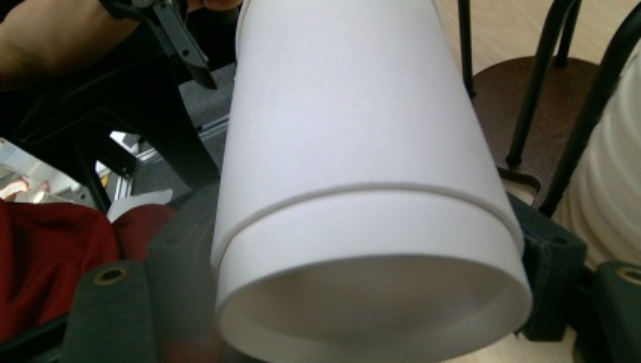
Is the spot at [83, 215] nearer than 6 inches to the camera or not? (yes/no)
No.
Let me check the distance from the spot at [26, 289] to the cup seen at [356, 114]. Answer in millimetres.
Roughly 340 millimetres.
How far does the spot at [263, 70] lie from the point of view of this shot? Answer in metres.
It's 0.072 metres away.
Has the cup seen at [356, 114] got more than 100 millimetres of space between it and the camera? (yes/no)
No.
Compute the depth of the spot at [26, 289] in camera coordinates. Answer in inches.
Roughly 10.6 inches from the viewpoint.
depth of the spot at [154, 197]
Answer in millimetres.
Its depth is about 1162 millimetres.
